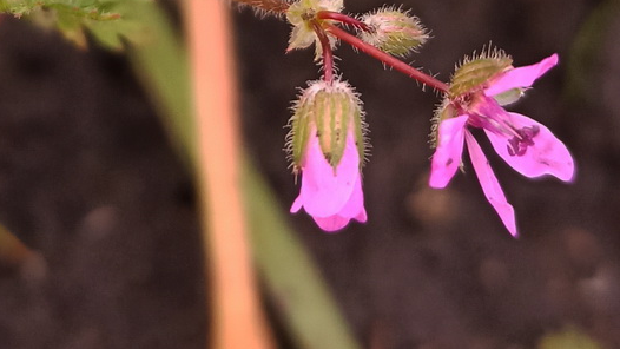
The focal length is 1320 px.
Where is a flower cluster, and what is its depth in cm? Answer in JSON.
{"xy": [454, 117], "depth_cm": 8.4}
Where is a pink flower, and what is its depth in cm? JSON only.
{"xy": [502, 137], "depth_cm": 8.4}
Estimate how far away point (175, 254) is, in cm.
13.5
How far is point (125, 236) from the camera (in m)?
0.14
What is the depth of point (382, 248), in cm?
13.6
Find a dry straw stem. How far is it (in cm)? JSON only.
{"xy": [223, 182], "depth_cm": 11.7}
